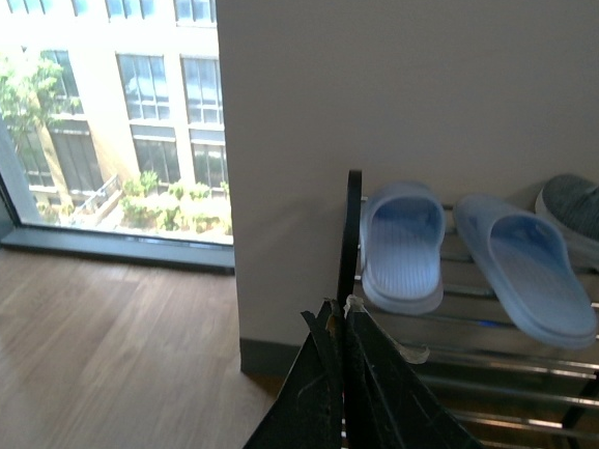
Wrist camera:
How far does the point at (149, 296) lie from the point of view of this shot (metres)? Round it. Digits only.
1.11
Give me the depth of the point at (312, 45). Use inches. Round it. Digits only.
20
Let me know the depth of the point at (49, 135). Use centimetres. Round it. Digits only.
113
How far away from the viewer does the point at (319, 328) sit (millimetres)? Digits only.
83
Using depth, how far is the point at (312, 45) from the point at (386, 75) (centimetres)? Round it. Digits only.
10
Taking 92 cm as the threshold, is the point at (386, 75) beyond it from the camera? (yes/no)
no
